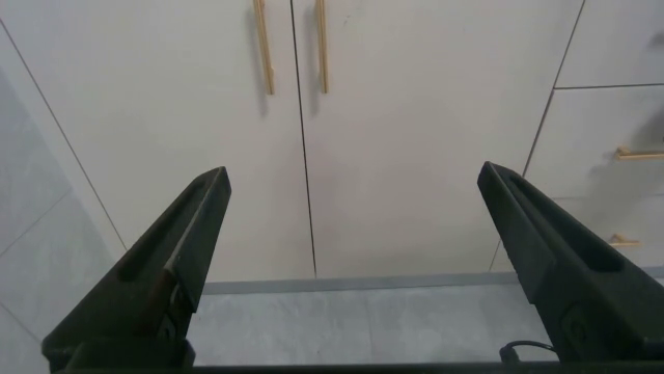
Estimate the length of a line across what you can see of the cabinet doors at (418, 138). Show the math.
Real span ≈ 39.0 cm
Opposite edges: (307, 138), (532, 138)
Span in the image = 532 - 307 = 225 px
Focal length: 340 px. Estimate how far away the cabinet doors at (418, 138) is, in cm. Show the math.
Depth = focal length * real span / span in the image = 340 * 39.0 / 225 = 58.9 cm
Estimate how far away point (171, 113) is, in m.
0.548
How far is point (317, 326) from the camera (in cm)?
80.6
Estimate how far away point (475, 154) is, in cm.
59.9
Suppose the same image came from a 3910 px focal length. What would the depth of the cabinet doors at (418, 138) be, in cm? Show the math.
Depth = focal length * real span / span in the image = 3910 * 39.0 / 225 = 677.7 cm
